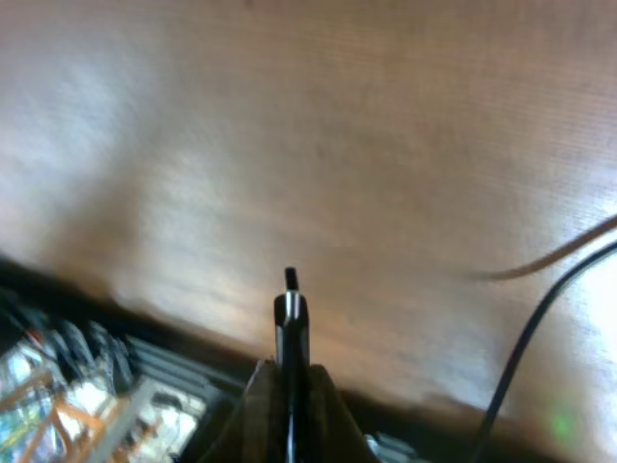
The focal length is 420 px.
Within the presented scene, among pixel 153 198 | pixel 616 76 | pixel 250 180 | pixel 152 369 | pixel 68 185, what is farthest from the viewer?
pixel 152 369

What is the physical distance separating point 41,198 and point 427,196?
0.964 feet

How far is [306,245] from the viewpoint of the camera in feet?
0.827

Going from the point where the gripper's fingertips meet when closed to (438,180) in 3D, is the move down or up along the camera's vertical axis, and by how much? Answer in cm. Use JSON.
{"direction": "up", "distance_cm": 5.9}

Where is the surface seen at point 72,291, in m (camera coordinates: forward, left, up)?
(0.391, 0.225, -0.057)

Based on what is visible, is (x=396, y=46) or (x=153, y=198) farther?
(x=153, y=198)

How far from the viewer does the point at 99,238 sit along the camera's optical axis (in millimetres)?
325

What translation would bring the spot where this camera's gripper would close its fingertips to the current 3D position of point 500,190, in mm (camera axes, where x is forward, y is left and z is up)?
(96, -90, 53)

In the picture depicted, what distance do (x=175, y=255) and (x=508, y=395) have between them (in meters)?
0.242

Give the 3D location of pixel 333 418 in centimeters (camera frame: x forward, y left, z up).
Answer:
(6.7, -0.4, -3.0)

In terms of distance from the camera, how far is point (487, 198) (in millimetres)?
195

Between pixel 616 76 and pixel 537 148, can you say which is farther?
pixel 537 148

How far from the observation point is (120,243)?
320 millimetres

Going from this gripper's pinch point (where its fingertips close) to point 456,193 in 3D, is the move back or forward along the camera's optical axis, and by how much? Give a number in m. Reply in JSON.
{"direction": "forward", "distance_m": 0.105}

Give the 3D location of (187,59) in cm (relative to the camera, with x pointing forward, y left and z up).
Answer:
(21.0, 6.2, 8.8)

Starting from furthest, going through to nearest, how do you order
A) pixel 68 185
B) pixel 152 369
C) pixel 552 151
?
pixel 152 369
pixel 68 185
pixel 552 151

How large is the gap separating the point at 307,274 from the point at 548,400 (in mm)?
164

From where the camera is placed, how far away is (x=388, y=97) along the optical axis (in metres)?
0.185

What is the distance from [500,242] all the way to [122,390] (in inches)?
14.19

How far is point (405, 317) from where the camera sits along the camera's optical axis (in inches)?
10.10

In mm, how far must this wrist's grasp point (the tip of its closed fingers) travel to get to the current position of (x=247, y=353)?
259

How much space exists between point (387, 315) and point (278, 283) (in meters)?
0.074

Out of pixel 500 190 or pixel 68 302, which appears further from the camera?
pixel 68 302

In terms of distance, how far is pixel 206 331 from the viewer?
0.345 meters

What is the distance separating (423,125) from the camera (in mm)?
187

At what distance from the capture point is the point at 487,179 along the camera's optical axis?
0.190 metres
